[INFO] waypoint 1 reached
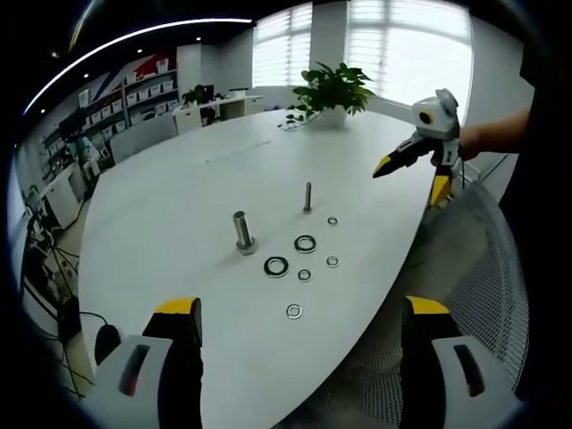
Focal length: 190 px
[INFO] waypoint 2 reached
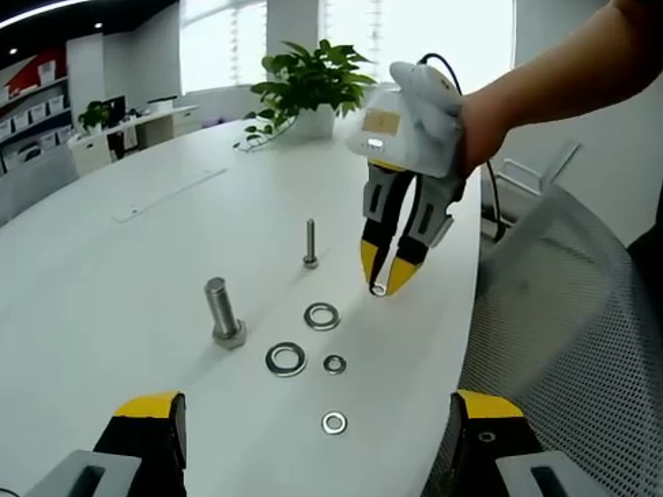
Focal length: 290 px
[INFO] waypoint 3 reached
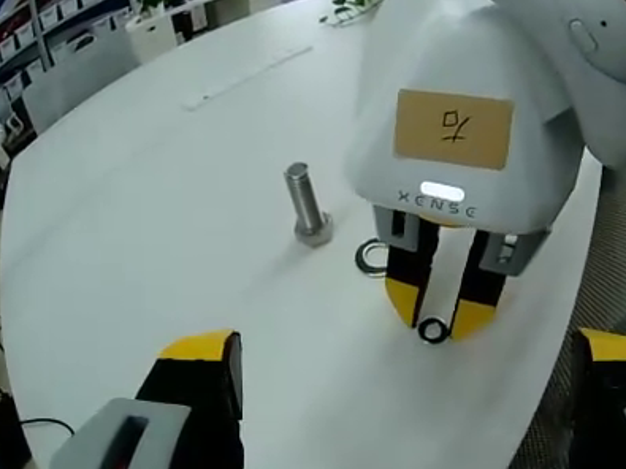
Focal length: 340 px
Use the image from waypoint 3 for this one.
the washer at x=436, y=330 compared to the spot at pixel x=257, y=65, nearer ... The washer at x=436, y=330
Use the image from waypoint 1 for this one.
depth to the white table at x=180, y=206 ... 36.8 centimetres
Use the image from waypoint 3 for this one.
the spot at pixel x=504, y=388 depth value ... 16.6 centimetres
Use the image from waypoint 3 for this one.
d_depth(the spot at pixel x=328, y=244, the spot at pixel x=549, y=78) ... 22.4 centimetres
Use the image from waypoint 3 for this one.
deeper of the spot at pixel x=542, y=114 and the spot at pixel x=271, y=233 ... The spot at pixel x=271, y=233
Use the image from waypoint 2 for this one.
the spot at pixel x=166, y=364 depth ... 21.6 centimetres
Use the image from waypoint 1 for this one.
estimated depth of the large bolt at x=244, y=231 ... 26.0 centimetres
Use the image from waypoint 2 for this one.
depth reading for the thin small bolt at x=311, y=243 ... 32.9 centimetres
